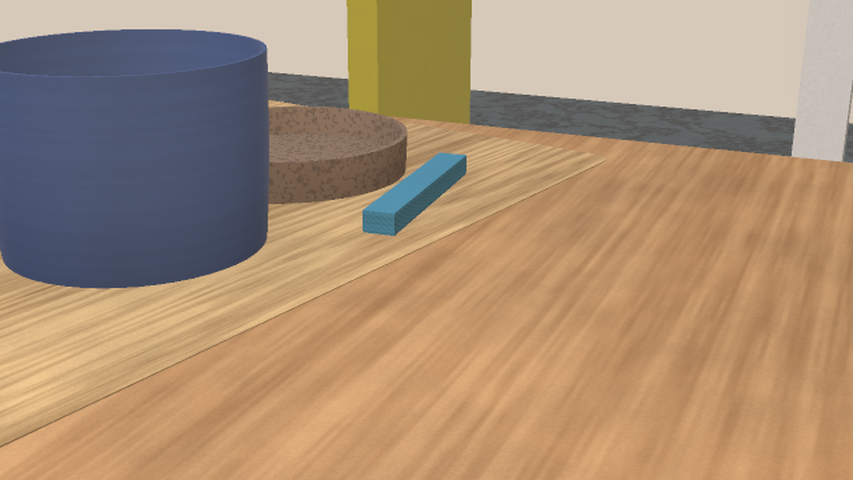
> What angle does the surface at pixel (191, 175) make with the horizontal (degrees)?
88 degrees.
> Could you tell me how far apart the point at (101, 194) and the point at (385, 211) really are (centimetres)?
10.2 cm.
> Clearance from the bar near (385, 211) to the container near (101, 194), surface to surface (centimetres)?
3.3 cm.
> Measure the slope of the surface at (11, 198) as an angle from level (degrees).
87 degrees.
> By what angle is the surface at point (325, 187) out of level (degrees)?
87 degrees.
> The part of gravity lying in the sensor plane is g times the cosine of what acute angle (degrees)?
19 degrees.
